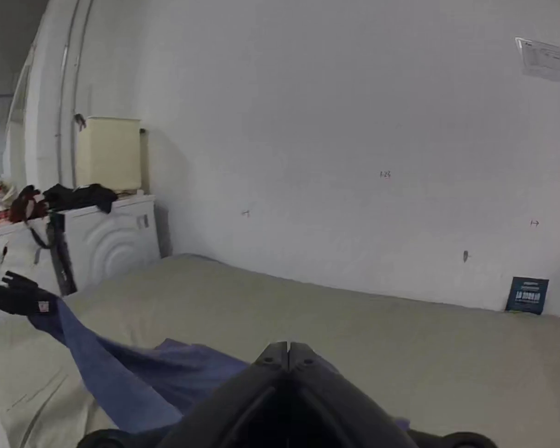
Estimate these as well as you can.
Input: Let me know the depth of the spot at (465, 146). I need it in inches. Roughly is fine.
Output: I'd say 31 inches.
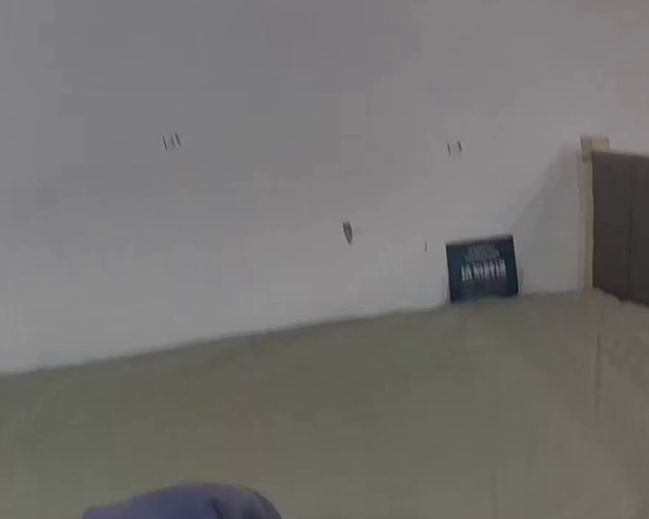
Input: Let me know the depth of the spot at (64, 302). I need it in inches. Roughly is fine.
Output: I'd say 37 inches.
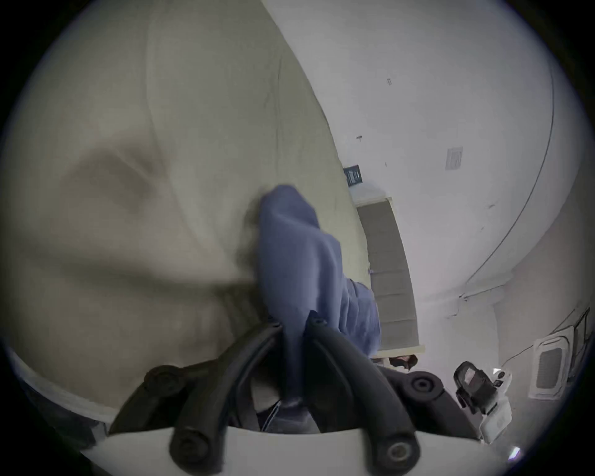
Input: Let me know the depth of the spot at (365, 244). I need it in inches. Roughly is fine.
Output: I'd say 44 inches.
